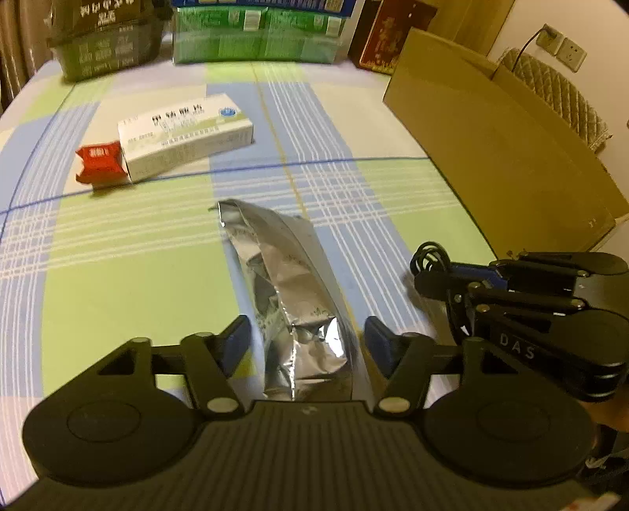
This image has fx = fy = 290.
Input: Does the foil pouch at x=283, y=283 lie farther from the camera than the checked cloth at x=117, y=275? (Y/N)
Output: N
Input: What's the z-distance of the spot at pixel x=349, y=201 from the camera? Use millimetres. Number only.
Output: 258
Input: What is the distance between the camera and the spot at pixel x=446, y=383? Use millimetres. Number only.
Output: 171
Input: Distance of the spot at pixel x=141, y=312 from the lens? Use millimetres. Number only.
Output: 164
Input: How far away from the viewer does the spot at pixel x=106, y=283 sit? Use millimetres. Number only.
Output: 167
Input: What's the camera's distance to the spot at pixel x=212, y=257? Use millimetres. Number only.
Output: 198
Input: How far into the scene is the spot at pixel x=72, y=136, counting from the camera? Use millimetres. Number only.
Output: 232
